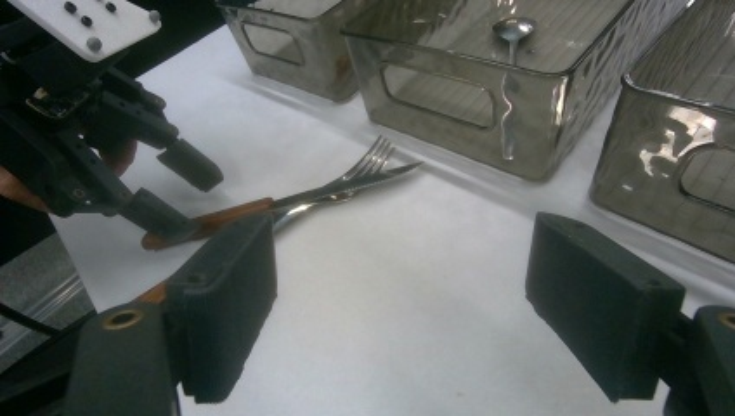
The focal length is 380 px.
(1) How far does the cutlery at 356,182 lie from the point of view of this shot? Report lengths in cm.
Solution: Around 25.6 cm.
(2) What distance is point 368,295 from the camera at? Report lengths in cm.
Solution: Around 20.9 cm.
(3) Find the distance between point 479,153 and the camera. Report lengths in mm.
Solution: Around 244 mm.
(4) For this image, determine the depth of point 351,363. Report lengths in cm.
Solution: Around 18.8 cm.
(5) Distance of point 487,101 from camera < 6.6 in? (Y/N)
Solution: N.
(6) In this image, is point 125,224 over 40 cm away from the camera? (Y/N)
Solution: N.
